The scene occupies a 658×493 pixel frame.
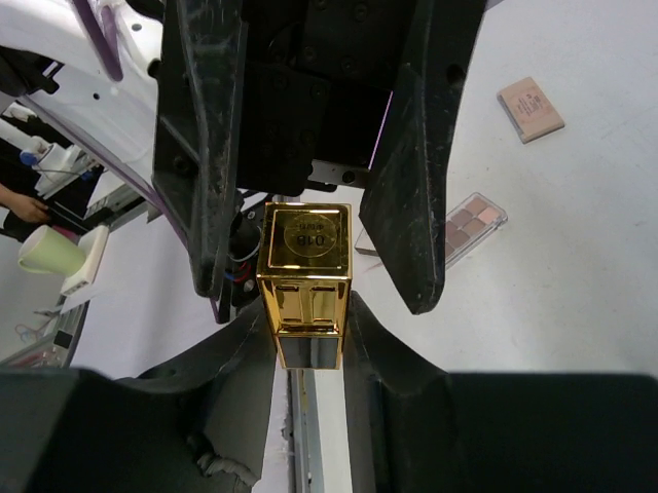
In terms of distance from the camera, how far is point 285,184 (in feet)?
0.556

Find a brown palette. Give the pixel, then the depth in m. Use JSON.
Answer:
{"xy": [469, 225], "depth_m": 0.448}

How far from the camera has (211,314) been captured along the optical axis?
0.606m

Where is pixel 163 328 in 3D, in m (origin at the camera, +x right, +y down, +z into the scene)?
(-0.269, 0.123, 0.652)

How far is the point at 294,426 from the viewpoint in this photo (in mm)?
433

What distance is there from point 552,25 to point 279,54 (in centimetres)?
59.0

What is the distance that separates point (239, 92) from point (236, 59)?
0.033ft

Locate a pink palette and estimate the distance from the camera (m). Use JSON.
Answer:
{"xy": [531, 109], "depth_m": 0.487}

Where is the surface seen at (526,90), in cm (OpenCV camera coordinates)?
(25.2, -20.7, 50.9)

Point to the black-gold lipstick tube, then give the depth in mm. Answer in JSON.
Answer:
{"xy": [304, 278], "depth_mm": 111}

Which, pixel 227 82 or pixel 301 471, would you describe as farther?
pixel 301 471

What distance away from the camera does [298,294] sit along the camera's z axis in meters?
0.116

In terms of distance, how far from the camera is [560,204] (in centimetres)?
40.8

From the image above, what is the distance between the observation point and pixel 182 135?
132 millimetres

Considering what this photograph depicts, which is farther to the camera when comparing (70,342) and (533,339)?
(70,342)

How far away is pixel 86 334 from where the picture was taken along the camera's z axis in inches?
30.51

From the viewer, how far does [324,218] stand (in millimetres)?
117

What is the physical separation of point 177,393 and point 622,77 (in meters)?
0.578

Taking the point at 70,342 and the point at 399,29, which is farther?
the point at 70,342

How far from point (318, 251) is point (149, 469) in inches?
2.91
